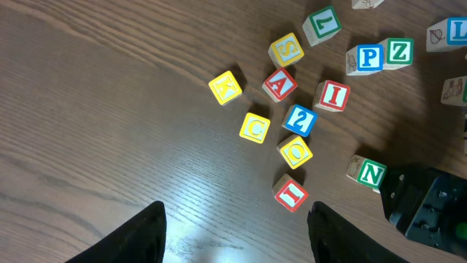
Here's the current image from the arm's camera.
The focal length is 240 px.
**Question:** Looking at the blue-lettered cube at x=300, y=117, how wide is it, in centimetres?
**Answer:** Just about 3.4 cm.

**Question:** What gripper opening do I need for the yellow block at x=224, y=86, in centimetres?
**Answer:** Around 3.0 cm, I'd say.

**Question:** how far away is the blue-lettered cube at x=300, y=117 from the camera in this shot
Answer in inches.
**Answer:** About 10.9 in.

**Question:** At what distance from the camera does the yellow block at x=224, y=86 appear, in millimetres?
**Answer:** Close to 276 mm.

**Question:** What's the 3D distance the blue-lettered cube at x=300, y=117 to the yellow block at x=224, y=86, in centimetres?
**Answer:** 9.6 cm

